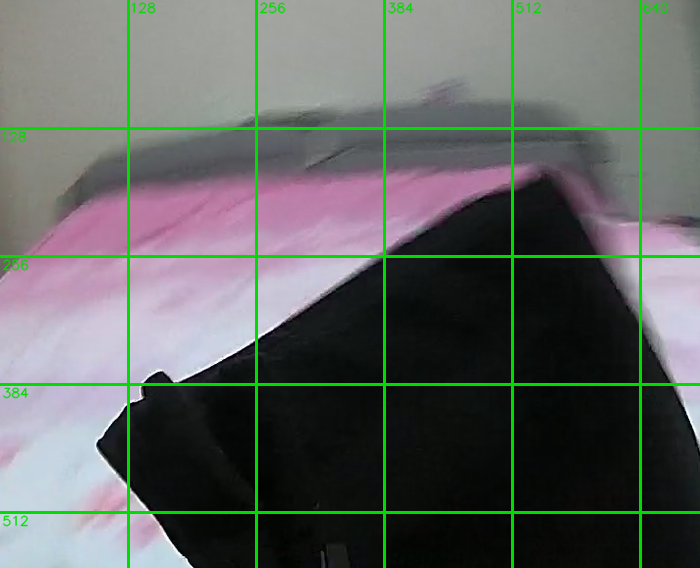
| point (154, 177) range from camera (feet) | 7 |
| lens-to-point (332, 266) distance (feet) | 3 |
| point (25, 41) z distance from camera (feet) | 7 |
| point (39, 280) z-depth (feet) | 4 |
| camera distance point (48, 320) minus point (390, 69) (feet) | -4 |
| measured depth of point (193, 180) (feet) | 7 |
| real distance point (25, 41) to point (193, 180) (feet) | 4 |
